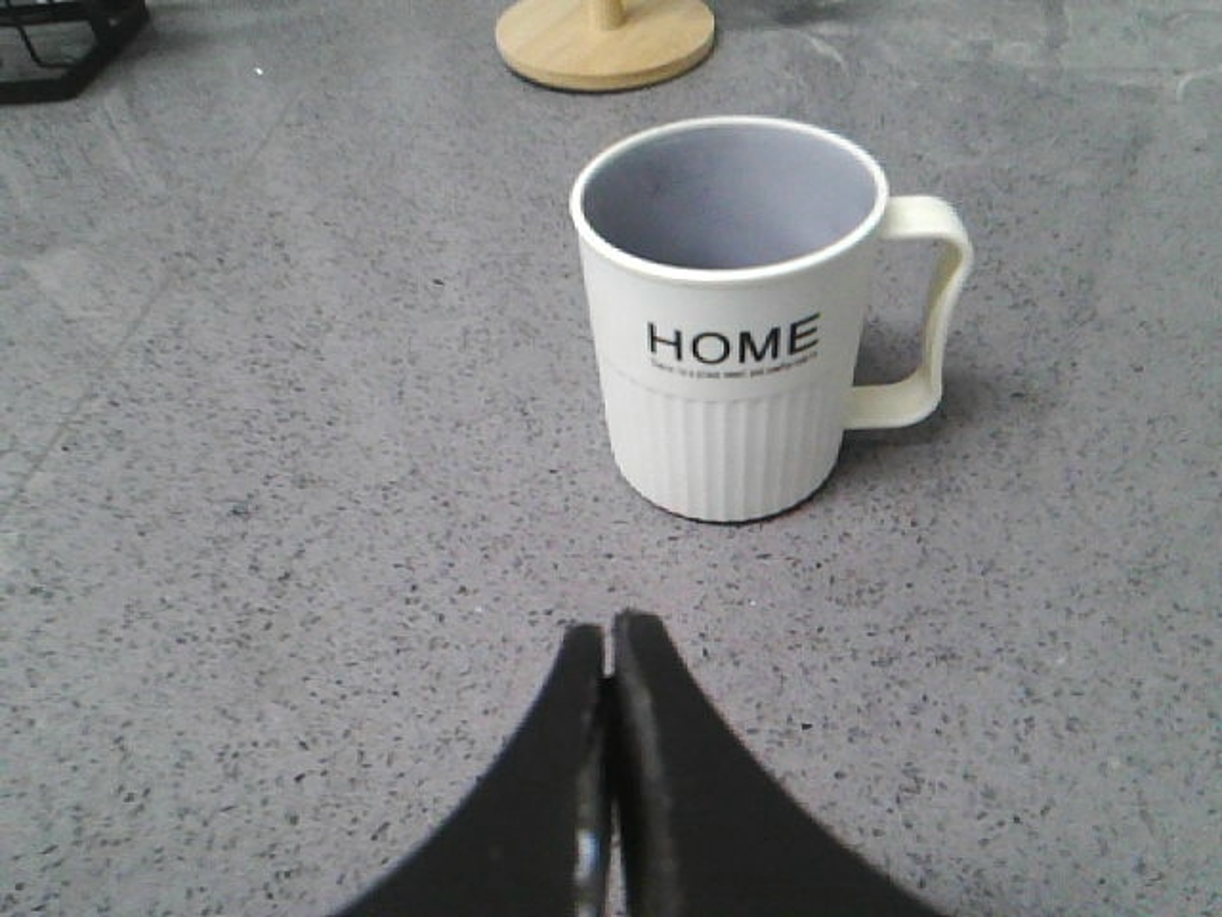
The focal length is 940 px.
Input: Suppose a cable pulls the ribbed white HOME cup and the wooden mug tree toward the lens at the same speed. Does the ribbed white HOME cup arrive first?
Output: yes
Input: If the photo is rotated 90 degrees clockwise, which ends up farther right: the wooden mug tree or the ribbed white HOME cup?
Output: the wooden mug tree
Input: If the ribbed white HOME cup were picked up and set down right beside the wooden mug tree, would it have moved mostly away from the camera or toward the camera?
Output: away from the camera
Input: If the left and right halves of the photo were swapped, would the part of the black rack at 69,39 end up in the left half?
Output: no
